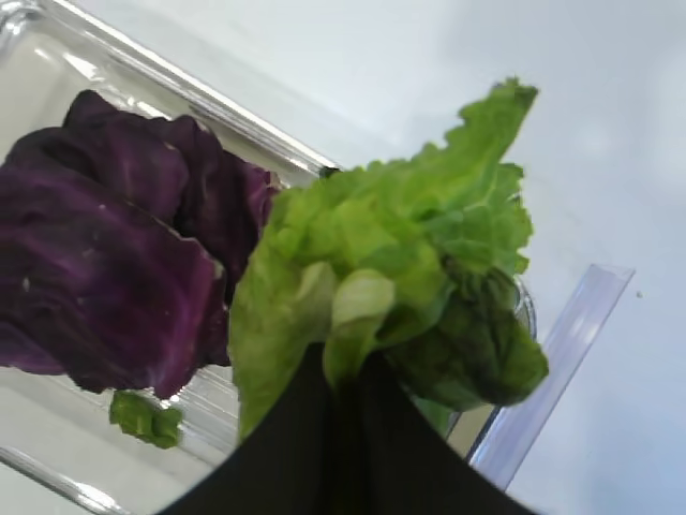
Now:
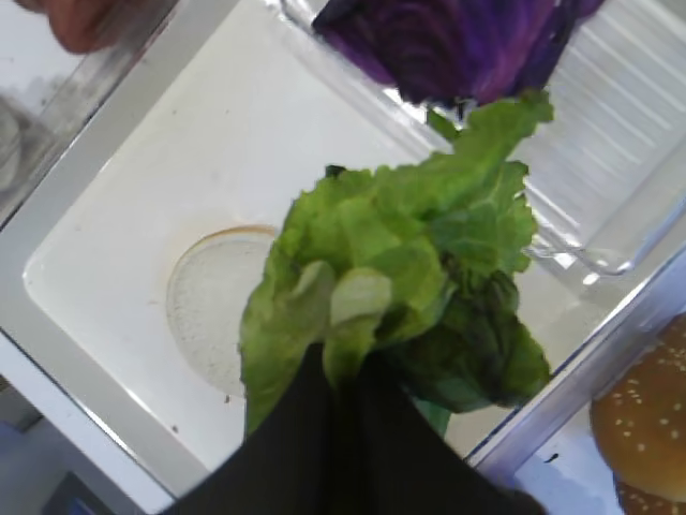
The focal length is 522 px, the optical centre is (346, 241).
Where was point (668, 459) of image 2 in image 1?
out of view
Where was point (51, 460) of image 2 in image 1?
out of view
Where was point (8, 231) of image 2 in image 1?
out of view
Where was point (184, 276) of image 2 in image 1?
out of view
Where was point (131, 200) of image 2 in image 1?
out of view
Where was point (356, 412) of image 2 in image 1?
on the gripper
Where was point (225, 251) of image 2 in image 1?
out of view
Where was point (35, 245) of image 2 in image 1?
out of view
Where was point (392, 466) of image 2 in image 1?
on the gripper
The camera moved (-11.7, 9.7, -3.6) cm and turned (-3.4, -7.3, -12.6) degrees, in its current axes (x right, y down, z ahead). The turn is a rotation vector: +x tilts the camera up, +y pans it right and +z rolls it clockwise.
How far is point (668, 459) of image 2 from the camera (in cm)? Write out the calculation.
Same point in image 1: out of view, so can't triangulate
Depth ~ 19.8 cm
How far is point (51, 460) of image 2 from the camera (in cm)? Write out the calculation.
Same point in image 1: out of view, so can't triangulate
Depth ~ 56.6 cm
